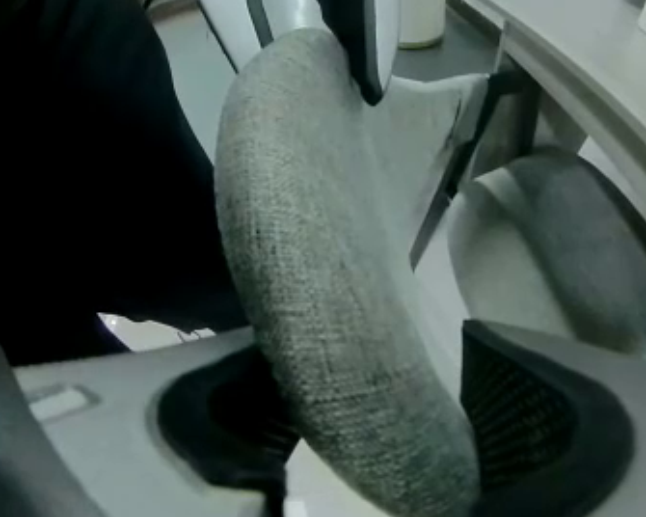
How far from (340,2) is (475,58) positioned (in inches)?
41.36

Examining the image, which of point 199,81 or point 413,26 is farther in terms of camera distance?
point 199,81

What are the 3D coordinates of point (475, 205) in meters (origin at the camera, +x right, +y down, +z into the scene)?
(0.256, -0.081, 0.441)

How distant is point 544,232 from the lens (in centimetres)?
38.2

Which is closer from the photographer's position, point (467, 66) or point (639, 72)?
point (639, 72)

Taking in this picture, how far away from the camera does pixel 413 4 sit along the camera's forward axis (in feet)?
2.52

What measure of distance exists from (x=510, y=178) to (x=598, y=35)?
0.29 m

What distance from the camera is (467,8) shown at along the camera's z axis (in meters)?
0.89

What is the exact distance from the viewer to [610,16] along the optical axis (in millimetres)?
184

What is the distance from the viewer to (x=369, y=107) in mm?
171

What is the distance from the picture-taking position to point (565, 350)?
0.07 metres

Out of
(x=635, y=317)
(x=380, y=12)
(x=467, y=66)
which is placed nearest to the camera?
(x=380, y=12)

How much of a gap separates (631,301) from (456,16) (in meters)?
1.43

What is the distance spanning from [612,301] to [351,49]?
19.22 inches

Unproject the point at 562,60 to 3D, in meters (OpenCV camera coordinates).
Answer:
(0.236, -0.189, 0.180)

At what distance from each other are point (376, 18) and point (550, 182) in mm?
471

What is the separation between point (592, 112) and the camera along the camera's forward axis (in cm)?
19.7

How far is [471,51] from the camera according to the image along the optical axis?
0.83m

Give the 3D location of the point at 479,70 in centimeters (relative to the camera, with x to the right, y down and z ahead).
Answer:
(54.1, -65.4, 77.7)

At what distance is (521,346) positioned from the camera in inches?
3.11

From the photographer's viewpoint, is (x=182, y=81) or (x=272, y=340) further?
(x=182, y=81)

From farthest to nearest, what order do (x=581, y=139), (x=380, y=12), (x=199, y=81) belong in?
(x=199, y=81) > (x=581, y=139) > (x=380, y=12)

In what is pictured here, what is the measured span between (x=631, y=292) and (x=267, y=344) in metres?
0.52
